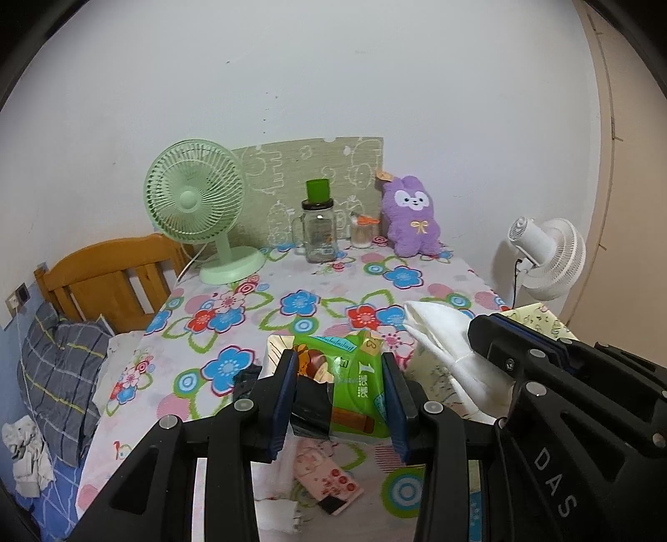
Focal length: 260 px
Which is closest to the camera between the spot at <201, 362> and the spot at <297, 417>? spot at <297, 417>
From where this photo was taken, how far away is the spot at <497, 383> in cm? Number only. 9.9
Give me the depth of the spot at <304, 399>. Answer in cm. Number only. 10.4
